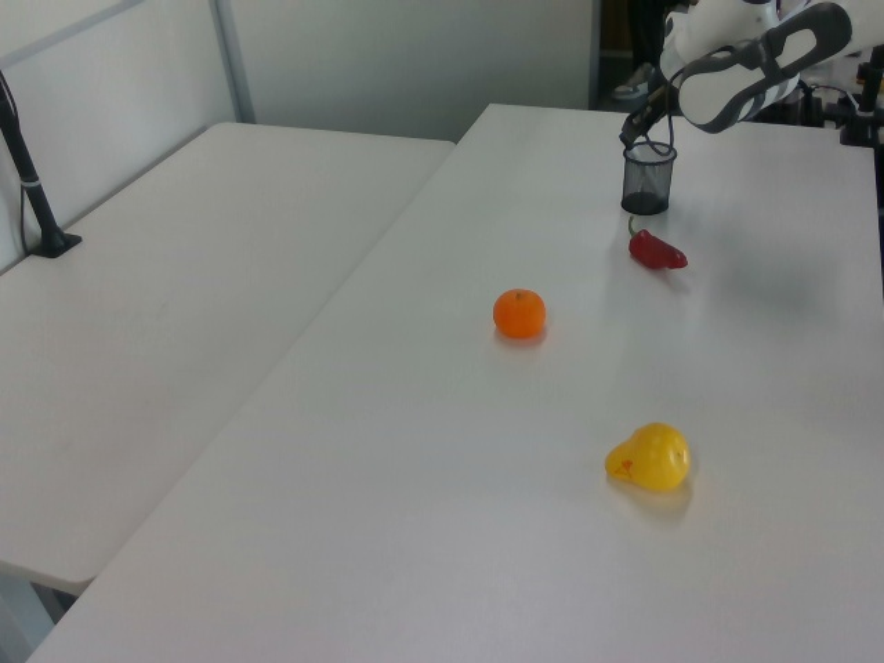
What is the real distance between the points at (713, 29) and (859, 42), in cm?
23.0
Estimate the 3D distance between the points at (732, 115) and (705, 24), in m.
0.149
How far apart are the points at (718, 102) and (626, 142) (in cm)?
32.5
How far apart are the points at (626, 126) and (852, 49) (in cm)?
42.4
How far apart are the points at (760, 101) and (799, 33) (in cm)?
14.6
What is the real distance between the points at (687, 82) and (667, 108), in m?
0.187
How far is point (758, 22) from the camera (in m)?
1.120
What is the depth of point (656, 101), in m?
1.310
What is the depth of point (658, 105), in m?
1.315
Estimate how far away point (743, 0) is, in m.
1.107
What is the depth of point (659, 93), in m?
1.296
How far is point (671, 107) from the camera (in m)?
1.307
